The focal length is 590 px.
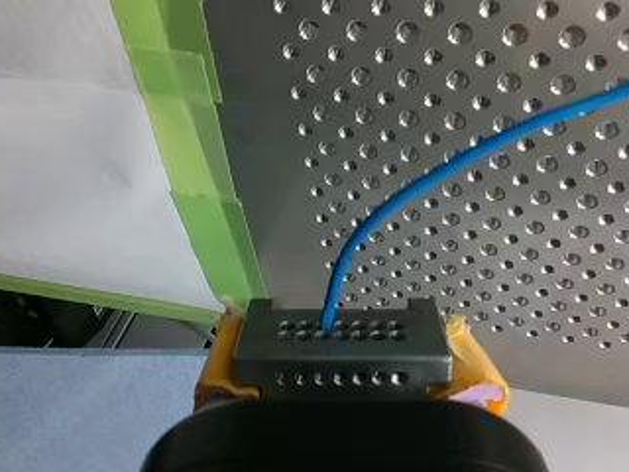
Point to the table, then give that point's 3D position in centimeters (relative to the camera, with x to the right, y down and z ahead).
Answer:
(600, 295), at (15.2, 3.2, 31.0)

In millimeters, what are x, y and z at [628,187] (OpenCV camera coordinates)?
(137, -21, 257)

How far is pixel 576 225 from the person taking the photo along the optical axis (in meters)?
0.28

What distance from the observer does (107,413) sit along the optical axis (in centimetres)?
50.8

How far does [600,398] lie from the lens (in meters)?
0.38

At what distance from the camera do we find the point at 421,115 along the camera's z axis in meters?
0.26

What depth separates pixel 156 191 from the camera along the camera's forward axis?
13.94 inches

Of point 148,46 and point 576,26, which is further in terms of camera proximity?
point 148,46

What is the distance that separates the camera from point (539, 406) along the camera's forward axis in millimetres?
419

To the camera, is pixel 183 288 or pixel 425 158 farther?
pixel 183 288

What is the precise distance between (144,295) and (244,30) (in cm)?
26.4

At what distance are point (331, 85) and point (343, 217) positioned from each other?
0.08 m

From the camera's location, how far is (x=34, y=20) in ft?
0.95

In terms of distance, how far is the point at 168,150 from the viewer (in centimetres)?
32.3

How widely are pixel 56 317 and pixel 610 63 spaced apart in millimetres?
893

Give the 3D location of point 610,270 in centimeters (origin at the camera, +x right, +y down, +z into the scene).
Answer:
(14.9, 1.7, 29.5)

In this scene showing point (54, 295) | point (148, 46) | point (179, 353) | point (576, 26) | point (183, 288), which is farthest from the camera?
point (54, 295)

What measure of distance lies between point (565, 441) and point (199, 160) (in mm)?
349
